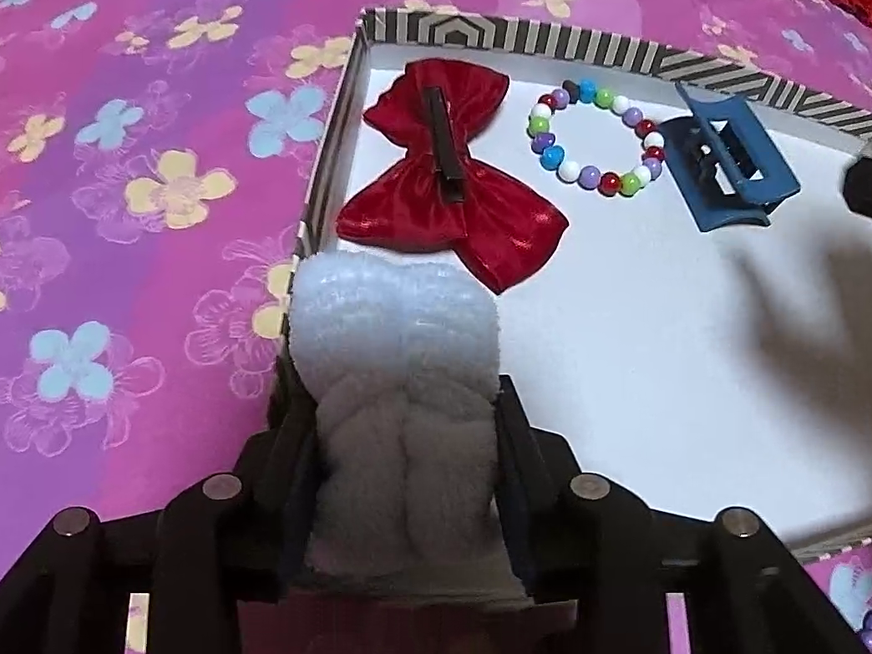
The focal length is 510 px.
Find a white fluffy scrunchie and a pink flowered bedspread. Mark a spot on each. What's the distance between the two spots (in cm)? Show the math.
White fluffy scrunchie: at (397, 347), depth ≈ 10.6 cm
Pink flowered bedspread: at (72, 250), depth ≈ 18.1 cm
Gap across the image ≈ 14.0 cm
Depth gap = 18.1 − 10.6 = 7.5 cm
Straight-line distance = √(gap across the image² + depth gap²) = √(14.0² + 7.5²) = 15.9 cm
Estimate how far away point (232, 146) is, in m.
0.213
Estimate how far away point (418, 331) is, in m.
0.109
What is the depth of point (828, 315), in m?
0.176
